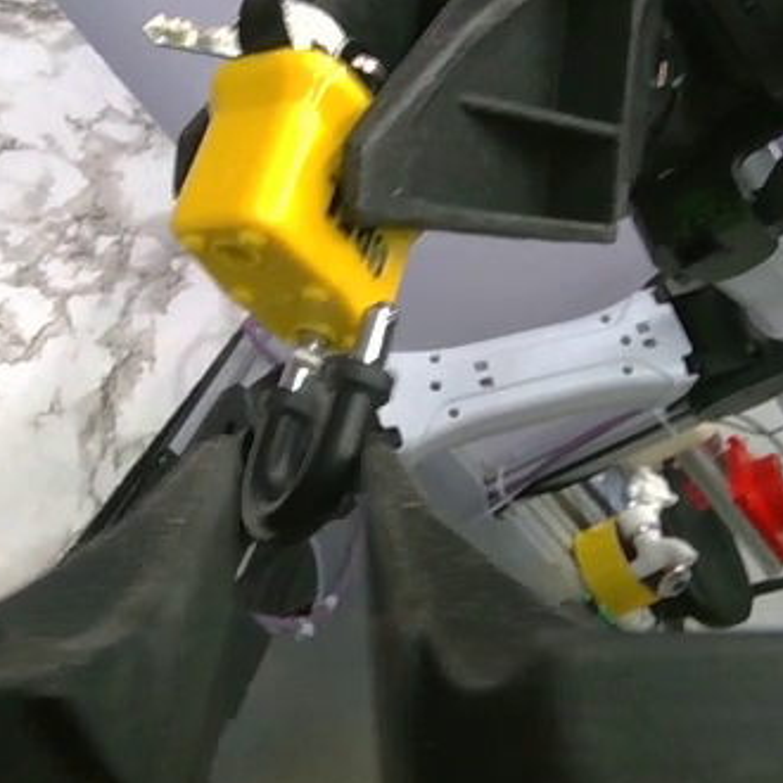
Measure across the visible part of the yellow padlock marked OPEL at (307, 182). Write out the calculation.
Actual size: about 4.8 cm
Edges: (263, 325), (344, 64)
Apparent size = sqrt((344 - 263)^2 + (325 - 64)^2) = 273 px
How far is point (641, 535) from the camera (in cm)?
93.4
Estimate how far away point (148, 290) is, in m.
0.66
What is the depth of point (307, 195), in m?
0.15
